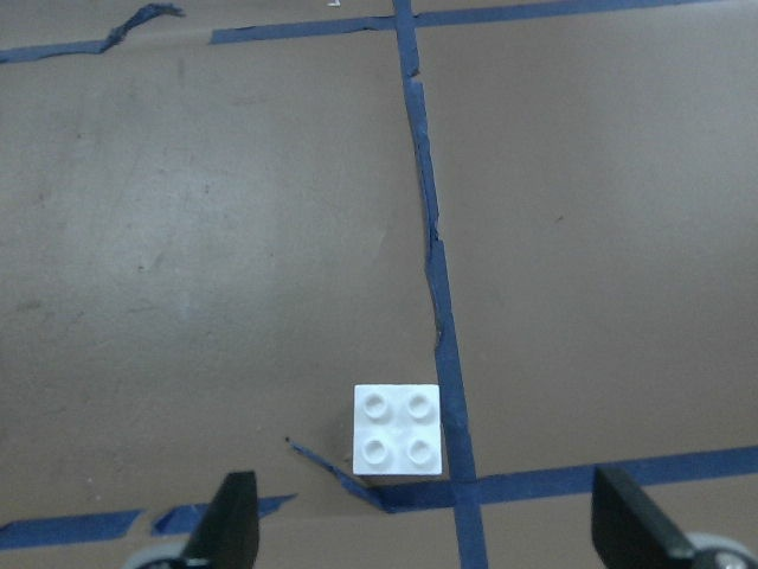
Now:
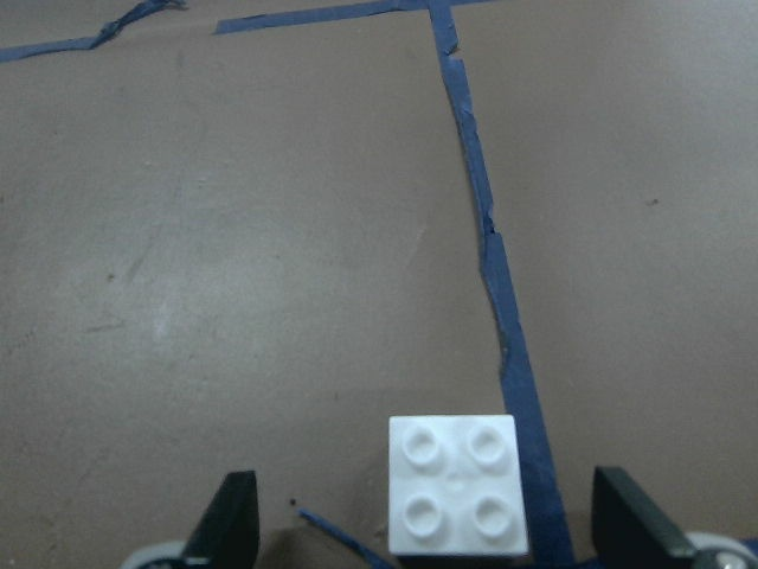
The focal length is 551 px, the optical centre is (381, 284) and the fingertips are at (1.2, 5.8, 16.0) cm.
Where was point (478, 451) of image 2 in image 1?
[413, 409]
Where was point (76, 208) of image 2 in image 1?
[105, 207]
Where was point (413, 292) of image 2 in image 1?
[375, 286]
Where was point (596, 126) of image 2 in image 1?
[523, 151]
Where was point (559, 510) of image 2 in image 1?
[468, 444]
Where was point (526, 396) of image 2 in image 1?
[452, 366]
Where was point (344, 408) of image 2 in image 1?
[323, 373]
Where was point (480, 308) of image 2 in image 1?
[423, 301]
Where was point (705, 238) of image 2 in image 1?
[593, 249]
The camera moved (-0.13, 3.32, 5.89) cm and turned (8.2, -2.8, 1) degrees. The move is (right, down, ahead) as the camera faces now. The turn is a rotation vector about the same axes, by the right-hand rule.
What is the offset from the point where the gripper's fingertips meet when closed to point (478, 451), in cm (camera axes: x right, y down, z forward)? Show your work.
Same point in image 1: (413, 409)
Lens distortion: small
With the camera's turn undone = (413, 409) rotated by (-8.2, 2.8, -1) degrees = (445, 495)
Shift in y = 495 - 451 = 44 px
Pixels from centre = 495 - 284 = 211 px
Depth = (focal length × move down - pixels from centre × move ahead) / shift = (551 × 3.32 - 211 × 5.89) / 44 = (1829.32 - 1242.79) / 44 = 586.53 / 44 = 13.3 cm
Right of the camera = (x - centre x) × depth / focal length = (478 - 381) × 13.3 / 551 = 2.3 cm
Down from the camera = (y - centre y) × depth / focal length = (451 - 284) × 13.3 / 551 = 4.0 cm
Offset = (right, down, depth) - fingertips = (2.3, 4.0, 13.3) - (1.2, 5.8, 16.0) = (1.1, -1.8, -2.7) cm
If I closed now, would that point be between the fingertips? no
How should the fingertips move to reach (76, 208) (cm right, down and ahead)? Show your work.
Same point in image 1: (105, 207)
Lens distortion: small
With the camera's turn undone = (105, 207) rotated by (-8.2, 2.8, -1) degrees = (140, 292)
Shift in y = 292 - 208 = 84 px
Pixels from centre = 292 - 284 = 8 px
Depth = (focal length × move down - pixels from centre × move ahead) / shift = (551 × 3.32 - 8 × 5.89) / 84 = (1829.32 - 47.12) / 84 = 1782.2 / 84 = 21.2 cm
Right of the camera = (x - centre x) × depth / focal length = (76 - 381) × 21.2 / 551 = -11.7 cm
Down from the camera = (y - centre y) × depth / focal length = (208 - 284) × 21.2 / 551 = -2.9 cm
Offset = (right, down, depth) - fingertips = (-11.7, -2.9, 21.2) - (1.2, 5.8, 16.0) = (-12.9, -8.7, 5.2) cm
If I closed now, would that point be between the fingertips? no
